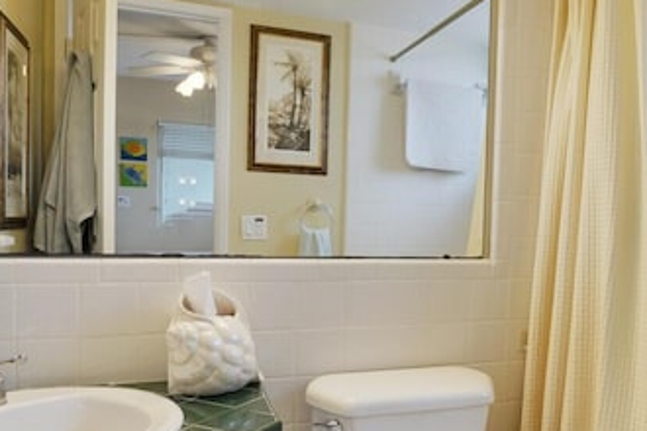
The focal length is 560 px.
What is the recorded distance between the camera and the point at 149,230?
1.35 metres

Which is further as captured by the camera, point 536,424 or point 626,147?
point 536,424

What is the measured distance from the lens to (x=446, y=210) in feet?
4.97

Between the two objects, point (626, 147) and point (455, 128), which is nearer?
point (626, 147)

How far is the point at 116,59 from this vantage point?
53.4 inches

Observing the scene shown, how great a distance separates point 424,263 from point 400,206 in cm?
17

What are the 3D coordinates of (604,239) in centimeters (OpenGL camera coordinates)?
(64, -5, -117)

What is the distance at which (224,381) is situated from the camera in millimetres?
1146

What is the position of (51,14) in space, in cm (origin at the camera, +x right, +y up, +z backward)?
(-55, 42, -133)

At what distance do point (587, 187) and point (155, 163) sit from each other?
992 millimetres

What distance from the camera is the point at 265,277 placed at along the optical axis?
138cm

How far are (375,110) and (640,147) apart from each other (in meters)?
0.67

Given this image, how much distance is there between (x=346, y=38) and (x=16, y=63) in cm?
72

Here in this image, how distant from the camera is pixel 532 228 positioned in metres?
1.52

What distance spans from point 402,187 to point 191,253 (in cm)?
56

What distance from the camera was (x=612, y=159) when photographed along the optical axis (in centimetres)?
118

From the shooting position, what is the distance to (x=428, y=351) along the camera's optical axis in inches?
57.3

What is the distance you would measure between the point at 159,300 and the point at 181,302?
104mm

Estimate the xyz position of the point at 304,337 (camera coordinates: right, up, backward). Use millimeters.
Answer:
(-37, -304, -1395)

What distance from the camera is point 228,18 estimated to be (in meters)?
1.43
